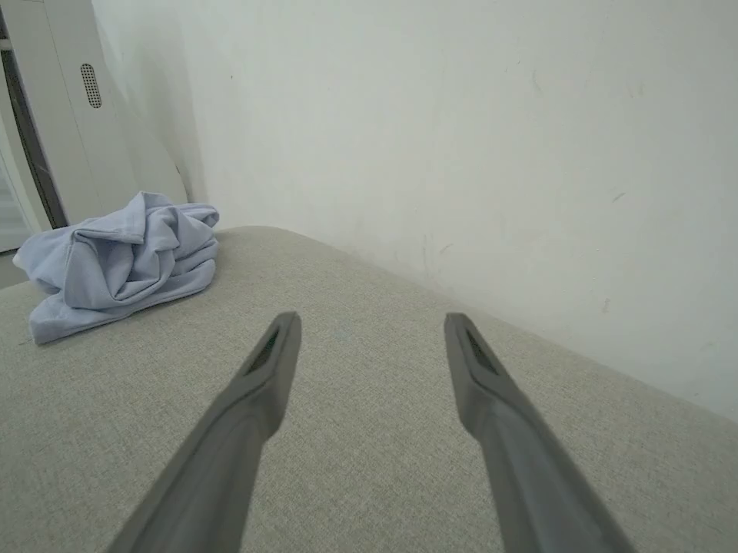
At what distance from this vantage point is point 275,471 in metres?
0.212

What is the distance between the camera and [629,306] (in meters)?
0.435

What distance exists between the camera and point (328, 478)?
0.688ft

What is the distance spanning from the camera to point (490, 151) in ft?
1.583

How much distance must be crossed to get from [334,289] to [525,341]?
0.204 m

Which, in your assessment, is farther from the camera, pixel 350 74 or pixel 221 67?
pixel 221 67

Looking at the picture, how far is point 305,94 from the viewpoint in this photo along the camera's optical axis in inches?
26.45

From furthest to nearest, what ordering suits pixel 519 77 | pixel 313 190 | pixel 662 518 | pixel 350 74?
1. pixel 313 190
2. pixel 350 74
3. pixel 519 77
4. pixel 662 518

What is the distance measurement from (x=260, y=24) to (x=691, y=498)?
853 millimetres

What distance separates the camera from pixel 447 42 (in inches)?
18.51

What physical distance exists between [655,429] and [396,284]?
0.278m

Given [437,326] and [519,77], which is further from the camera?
[519,77]

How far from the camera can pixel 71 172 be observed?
2.668 ft

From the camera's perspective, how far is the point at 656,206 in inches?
15.05

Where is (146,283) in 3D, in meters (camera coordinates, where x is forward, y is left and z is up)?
(0.347, 0.204, -0.006)

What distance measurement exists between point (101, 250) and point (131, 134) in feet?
2.359

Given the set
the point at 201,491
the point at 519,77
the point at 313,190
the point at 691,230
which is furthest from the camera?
the point at 313,190

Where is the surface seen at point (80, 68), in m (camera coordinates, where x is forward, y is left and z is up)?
(0.753, 0.589, 0.424)

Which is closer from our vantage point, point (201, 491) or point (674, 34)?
point (201, 491)

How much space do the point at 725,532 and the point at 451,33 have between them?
0.527m

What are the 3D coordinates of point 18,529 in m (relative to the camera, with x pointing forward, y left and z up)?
(0.184, 0.179, -0.129)

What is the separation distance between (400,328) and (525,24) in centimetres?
35.8

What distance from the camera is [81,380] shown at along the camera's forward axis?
272 mm
